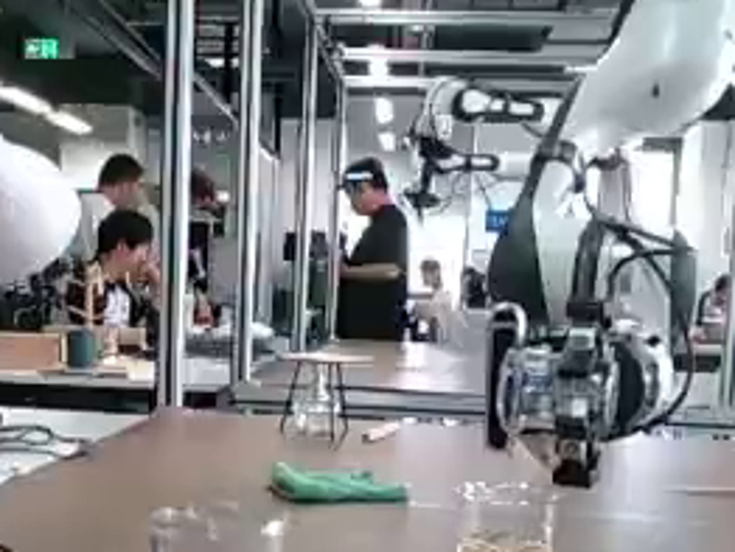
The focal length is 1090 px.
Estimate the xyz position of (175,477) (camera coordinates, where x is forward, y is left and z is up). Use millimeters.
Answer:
(1321, 239, -250)

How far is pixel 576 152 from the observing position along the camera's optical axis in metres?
1.11

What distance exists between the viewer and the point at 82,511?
1084 mm

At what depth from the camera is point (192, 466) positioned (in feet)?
4.59

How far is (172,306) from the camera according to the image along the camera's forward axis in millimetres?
2121

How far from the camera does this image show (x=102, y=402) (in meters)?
2.60

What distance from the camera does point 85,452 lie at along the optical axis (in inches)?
57.62

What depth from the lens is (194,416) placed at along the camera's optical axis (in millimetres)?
1962

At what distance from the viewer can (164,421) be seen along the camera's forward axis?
72.95 inches

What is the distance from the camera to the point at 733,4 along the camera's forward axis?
3.602 feet
